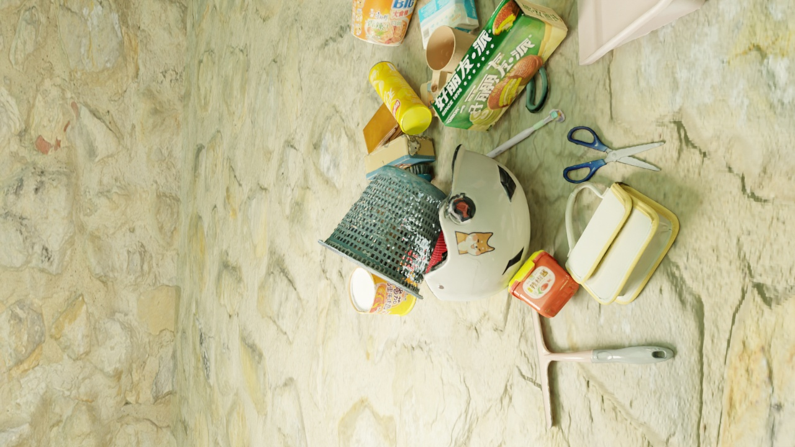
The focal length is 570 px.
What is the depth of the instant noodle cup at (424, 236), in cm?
119.9
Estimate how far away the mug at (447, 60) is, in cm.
109.8
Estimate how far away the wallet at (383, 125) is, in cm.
135.5
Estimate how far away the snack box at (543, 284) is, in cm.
94.0
